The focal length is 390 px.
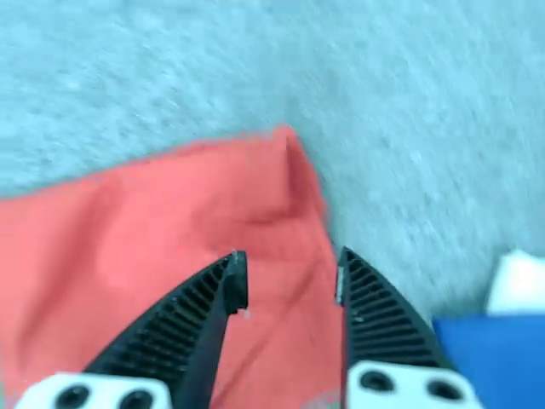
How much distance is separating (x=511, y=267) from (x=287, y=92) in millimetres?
175

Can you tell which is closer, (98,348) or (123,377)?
(123,377)

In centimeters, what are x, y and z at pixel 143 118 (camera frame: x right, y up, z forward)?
(-7.0, 4.8, 22.9)

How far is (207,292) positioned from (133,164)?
0.14m

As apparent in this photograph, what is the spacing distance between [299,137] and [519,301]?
0.541 ft

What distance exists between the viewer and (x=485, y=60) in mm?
280

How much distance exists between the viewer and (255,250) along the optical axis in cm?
22.7

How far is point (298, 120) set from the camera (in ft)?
0.81

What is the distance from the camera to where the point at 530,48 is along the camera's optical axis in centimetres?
29.0

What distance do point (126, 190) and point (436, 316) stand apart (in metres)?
0.20

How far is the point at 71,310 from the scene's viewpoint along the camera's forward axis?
0.671ft

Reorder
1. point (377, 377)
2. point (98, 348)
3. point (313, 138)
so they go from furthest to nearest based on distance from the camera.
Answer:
point (313, 138), point (98, 348), point (377, 377)

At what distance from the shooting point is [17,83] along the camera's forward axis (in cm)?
22.0

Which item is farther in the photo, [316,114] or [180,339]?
[316,114]

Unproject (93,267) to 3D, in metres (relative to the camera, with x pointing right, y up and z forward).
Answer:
(-0.091, -0.036, 0.210)

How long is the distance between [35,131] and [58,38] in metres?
0.06

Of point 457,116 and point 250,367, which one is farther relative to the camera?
point 457,116

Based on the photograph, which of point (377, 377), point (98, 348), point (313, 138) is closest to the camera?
point (377, 377)

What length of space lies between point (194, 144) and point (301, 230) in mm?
83

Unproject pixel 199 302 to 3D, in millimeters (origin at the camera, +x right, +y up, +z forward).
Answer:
(-17, -27, 103)

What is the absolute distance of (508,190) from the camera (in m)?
0.26

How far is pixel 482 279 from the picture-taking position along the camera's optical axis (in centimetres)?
24.8

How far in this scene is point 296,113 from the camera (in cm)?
24.6
